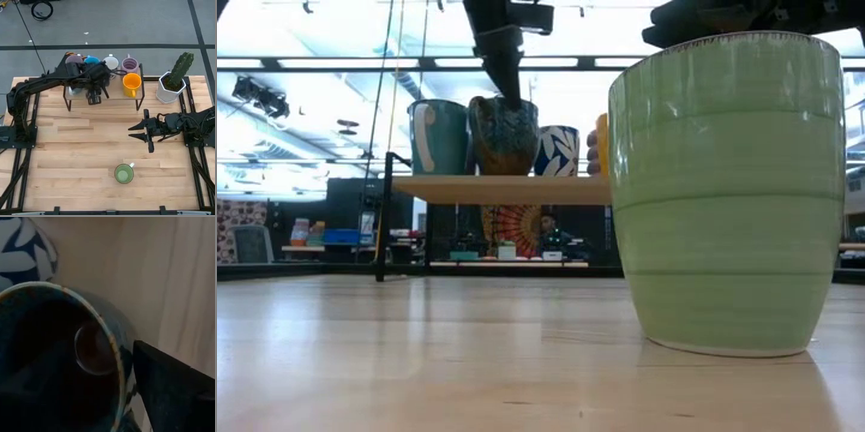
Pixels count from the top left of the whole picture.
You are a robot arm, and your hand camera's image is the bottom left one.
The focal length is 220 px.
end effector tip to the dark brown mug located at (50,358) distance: 36 millimetres
